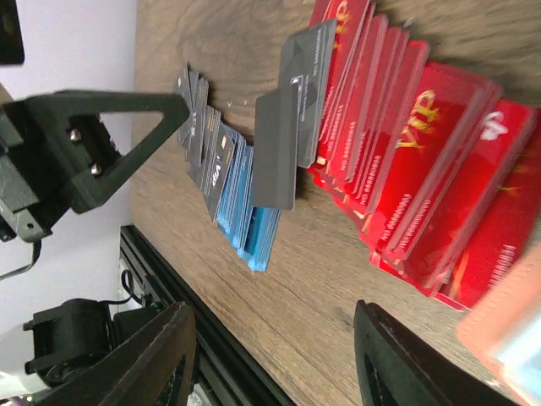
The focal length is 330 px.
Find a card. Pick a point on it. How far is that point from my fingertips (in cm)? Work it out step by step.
Where the fingertips would meet: pixel (274, 322), depth: about 9.5 cm
Card: pixel (275, 139), depth: about 23.9 cm
Forward = object depth - fingertip depth = 23.9 - 9.5 = 14.4 cm
Right of the fingertips: about 0.3 cm
Down from the fingertips: about -8.0 cm
Distance = sqrt(forward^2 + right^2 + down^2) = sqrt(14.4^2 + 0.3^2 + (-8.0)^2) = 16.5 cm
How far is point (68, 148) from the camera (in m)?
0.180
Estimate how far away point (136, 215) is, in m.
0.583
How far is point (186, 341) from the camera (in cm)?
9.3
